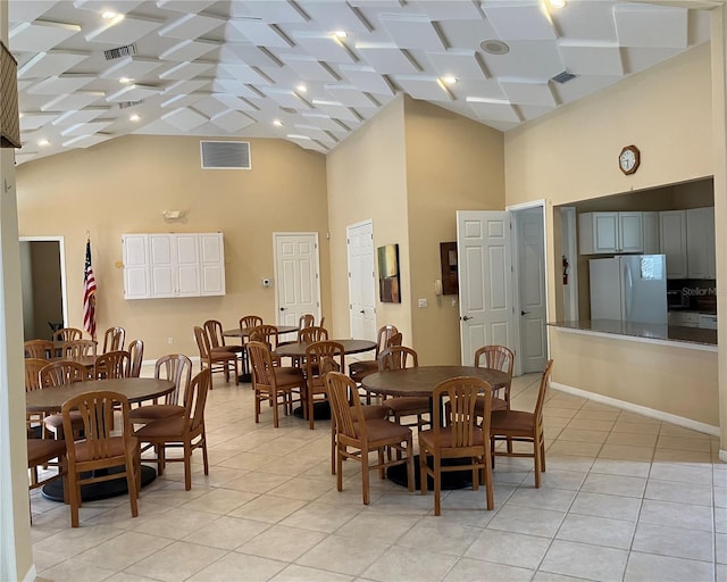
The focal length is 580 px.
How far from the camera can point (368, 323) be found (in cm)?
908

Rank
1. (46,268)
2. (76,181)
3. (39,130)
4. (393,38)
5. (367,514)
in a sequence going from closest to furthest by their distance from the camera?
(367,514) < (393,38) < (39,130) < (76,181) < (46,268)

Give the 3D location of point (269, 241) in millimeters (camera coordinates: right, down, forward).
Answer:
(-1780, -939, 10938)

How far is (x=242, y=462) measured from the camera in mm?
4836

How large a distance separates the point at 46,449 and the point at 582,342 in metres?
5.44

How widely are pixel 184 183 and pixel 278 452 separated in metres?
6.89

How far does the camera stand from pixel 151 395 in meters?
4.29

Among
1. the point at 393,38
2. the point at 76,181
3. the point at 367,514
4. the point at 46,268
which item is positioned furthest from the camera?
the point at 46,268

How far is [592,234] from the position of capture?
24.0 feet

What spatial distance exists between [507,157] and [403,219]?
5.55ft

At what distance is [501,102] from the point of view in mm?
6758

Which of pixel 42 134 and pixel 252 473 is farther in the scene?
pixel 42 134

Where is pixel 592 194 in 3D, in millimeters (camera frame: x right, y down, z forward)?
(2489, -1044, 6262)

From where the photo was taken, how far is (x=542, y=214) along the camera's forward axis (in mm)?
7934

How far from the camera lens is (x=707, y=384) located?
201 inches

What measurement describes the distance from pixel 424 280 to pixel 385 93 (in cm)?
243

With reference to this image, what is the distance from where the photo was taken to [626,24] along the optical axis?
461cm

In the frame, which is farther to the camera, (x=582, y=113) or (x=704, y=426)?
(x=582, y=113)

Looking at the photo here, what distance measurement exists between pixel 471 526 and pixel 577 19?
4.01 meters

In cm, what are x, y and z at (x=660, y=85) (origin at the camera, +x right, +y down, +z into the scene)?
(272, -187, 527)

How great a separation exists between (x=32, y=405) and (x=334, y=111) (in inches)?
232

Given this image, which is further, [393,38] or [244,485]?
[393,38]

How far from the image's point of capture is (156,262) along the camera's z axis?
10102 millimetres
